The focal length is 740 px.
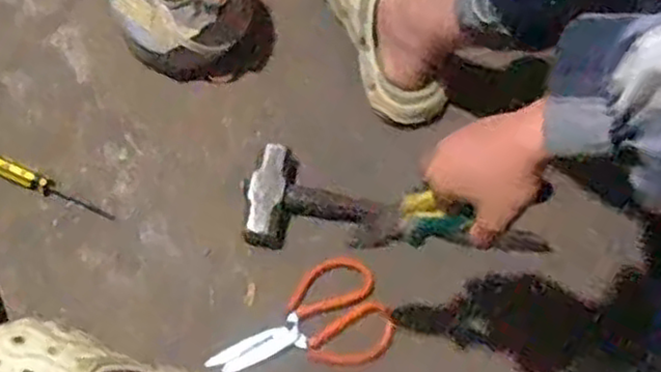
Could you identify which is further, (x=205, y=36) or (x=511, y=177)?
(x=205, y=36)

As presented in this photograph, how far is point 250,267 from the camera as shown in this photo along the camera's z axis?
822mm

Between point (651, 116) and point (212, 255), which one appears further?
point (212, 255)

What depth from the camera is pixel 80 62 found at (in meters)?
0.877

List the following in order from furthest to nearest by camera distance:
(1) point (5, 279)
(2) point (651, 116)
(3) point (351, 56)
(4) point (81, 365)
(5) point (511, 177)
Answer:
(3) point (351, 56), (1) point (5, 279), (4) point (81, 365), (5) point (511, 177), (2) point (651, 116)

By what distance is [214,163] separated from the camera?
0.872m

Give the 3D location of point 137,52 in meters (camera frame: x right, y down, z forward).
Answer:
(-0.238, -0.165, 0.884)

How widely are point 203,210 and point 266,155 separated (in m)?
0.097

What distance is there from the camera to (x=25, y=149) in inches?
33.01

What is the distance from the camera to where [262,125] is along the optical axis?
0.894m

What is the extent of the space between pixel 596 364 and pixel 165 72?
0.565 meters

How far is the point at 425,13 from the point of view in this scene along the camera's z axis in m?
0.789

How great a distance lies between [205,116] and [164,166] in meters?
0.082

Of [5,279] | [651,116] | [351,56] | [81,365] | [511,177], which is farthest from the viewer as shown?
[351,56]

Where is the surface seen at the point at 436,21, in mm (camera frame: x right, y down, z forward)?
(111, -174, 783)

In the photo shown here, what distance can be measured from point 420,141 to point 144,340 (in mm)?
390

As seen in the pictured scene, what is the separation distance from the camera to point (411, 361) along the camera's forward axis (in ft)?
2.708

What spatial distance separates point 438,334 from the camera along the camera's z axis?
32.65 inches

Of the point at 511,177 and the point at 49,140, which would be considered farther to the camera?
the point at 49,140

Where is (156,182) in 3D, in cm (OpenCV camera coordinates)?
(-20.3, -0.3, 84.4)

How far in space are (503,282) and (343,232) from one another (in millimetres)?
180

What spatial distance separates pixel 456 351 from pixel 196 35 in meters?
0.446

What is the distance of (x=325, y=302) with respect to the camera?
0.820m
